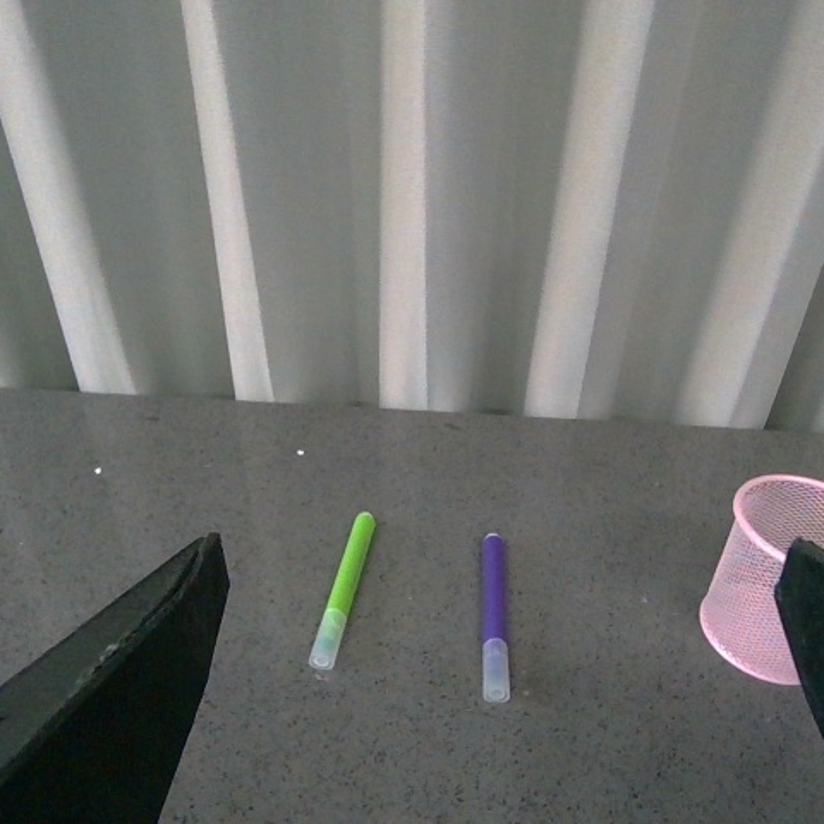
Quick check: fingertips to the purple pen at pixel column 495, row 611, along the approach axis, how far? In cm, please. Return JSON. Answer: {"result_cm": 25.0}
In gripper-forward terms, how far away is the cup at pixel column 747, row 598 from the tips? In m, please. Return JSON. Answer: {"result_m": 0.220}
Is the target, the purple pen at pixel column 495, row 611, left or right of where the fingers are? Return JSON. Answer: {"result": "right"}
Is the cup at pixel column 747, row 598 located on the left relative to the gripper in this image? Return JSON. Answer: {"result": false}
